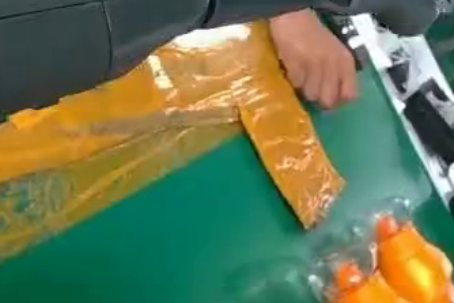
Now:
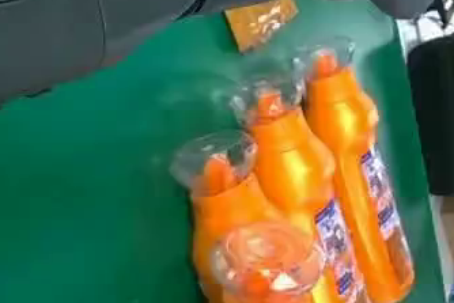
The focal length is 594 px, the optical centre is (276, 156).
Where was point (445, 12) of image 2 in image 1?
out of view
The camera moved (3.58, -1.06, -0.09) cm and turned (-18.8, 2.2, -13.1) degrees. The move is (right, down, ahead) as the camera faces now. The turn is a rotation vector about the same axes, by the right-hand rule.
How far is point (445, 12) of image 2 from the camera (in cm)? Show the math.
Same point in image 1: out of view, so can't triangulate
Depth by eye ≈ 84.3 cm
